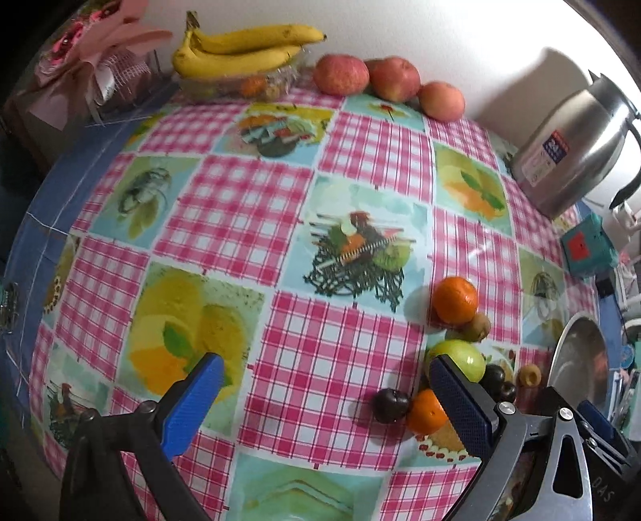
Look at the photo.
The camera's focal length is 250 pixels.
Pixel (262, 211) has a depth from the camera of 20.8 cm.
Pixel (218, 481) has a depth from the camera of 13.0 cm.
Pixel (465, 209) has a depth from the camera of 23.2 cm.
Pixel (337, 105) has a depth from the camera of 27.2 cm.
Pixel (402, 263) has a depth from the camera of 20.4 cm.
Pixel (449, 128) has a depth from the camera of 29.0 cm.
